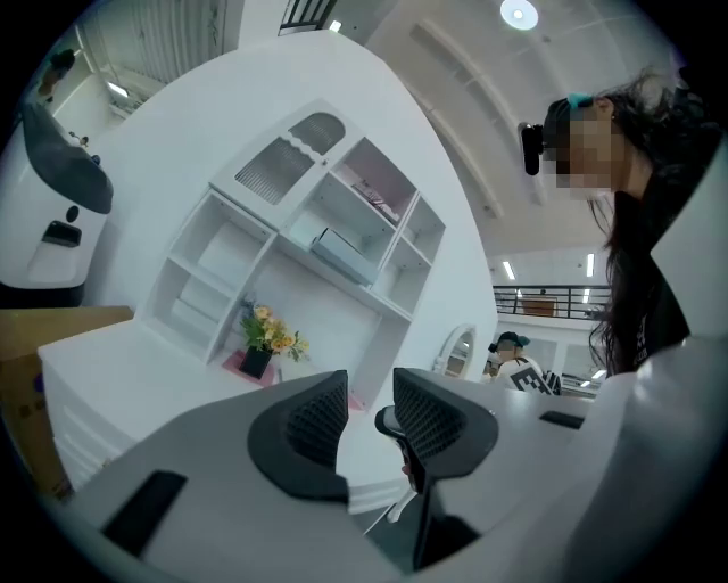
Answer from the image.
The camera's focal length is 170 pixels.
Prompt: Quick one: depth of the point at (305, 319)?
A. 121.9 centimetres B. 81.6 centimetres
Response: B. 81.6 centimetres

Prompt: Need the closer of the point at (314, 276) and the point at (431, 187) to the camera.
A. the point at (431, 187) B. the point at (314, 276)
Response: B. the point at (314, 276)

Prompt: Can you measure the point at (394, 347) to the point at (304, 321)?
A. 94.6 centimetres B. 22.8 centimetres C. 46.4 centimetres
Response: C. 46.4 centimetres

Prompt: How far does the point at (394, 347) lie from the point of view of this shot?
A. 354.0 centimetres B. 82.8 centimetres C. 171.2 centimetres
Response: B. 82.8 centimetres

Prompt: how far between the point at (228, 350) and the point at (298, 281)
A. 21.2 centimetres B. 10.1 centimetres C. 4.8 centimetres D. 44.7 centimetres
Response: D. 44.7 centimetres

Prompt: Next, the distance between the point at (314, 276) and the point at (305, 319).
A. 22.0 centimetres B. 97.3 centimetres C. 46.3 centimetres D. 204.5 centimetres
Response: A. 22.0 centimetres

